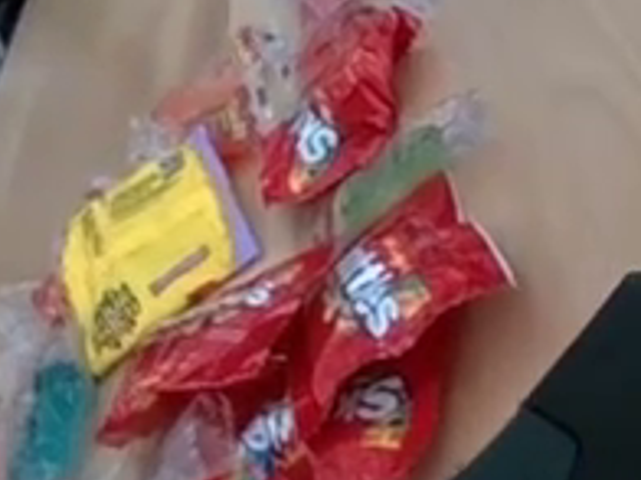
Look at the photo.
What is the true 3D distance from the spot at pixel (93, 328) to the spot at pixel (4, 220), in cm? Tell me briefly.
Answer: roughly 15 centimetres
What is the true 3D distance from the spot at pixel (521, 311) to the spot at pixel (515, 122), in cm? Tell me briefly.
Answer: roughly 8 centimetres
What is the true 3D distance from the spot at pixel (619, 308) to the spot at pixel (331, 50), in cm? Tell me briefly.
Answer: roughly 34 centimetres
